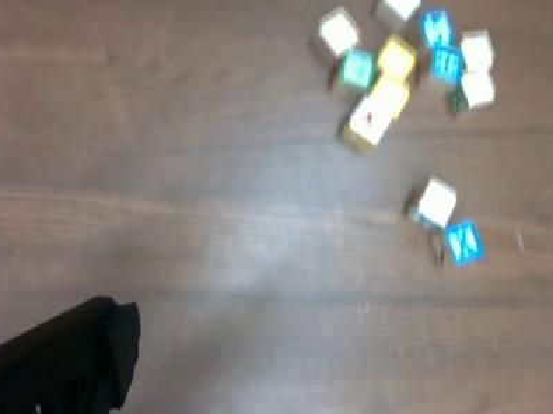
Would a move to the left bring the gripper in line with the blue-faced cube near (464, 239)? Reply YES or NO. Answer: NO
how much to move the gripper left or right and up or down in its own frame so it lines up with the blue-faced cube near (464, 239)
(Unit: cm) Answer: right: 10 cm, then down: 16 cm
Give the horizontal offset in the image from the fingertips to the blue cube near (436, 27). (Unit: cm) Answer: right: 9 cm
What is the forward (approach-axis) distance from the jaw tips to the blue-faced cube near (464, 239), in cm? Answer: 26 cm
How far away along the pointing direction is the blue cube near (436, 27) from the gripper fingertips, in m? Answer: 0.38 m
